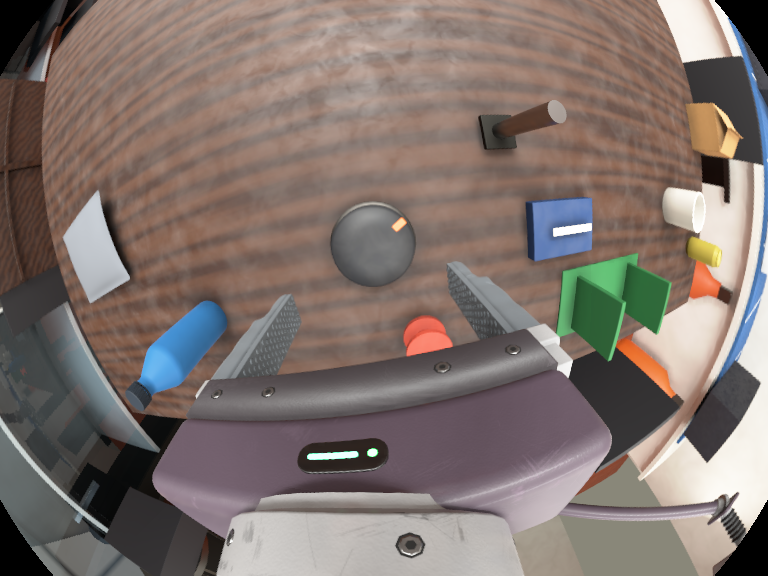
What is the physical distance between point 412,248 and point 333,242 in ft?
0.329

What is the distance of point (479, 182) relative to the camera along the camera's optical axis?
33.2 cm

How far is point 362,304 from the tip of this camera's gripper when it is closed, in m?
0.210

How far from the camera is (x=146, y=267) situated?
350 mm

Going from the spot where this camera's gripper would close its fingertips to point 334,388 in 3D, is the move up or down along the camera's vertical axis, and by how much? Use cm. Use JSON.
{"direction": "down", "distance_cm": 2.3}

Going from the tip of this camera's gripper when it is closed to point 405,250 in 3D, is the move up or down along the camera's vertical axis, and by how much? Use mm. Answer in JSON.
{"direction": "up", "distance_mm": 52}

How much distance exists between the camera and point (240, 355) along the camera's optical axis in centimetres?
11.1

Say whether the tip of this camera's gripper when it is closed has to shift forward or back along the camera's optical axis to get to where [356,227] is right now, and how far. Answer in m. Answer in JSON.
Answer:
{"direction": "forward", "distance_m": 0.132}

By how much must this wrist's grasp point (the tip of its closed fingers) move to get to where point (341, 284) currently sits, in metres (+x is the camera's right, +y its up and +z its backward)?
(-0.052, 0.009, -0.194)

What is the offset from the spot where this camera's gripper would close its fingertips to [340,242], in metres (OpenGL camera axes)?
(-0.045, 0.061, -0.139)

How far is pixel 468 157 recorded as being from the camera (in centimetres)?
31.9

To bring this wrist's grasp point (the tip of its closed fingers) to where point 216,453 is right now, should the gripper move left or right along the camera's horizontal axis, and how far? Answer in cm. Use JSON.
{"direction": "left", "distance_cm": 3.1}

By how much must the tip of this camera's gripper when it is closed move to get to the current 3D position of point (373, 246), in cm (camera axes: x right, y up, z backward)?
(-0.4, 5.6, -14.1)

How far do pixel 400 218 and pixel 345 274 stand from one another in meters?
0.101

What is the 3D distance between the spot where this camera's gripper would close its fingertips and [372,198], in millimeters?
195

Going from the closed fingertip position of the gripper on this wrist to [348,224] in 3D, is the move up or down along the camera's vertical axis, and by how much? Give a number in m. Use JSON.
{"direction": "up", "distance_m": 0.082}

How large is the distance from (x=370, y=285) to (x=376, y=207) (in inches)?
4.02

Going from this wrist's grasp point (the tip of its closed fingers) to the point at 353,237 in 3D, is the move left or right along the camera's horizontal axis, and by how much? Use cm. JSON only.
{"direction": "left", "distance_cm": 2.8}

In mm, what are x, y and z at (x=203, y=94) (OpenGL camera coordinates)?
(-274, 293, -257)

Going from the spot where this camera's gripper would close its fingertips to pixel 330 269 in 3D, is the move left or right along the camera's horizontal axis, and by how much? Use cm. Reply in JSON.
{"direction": "left", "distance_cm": 6.7}
